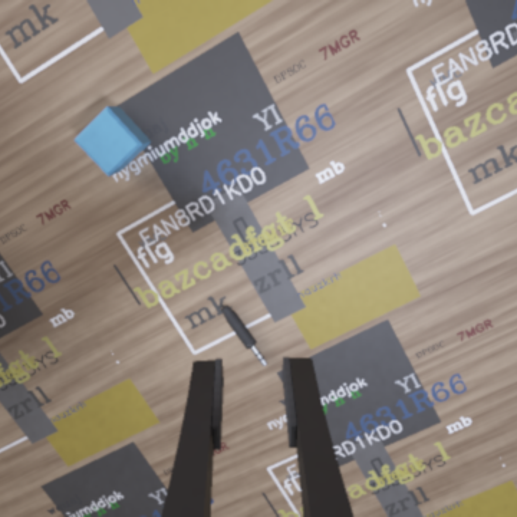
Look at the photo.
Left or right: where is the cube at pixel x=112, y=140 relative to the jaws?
left
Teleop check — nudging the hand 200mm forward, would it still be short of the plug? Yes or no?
no
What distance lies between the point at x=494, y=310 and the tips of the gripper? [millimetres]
about 178mm
